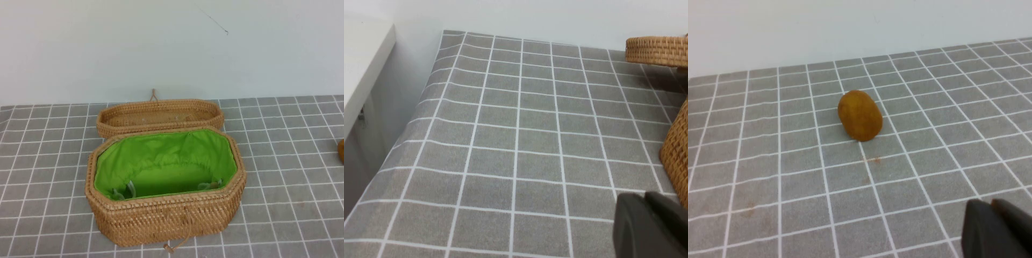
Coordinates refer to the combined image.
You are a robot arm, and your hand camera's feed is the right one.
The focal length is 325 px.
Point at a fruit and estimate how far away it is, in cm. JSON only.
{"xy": [860, 115], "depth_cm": 39.9}
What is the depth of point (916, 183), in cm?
36.7
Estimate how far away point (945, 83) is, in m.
0.540
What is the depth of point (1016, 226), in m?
0.096
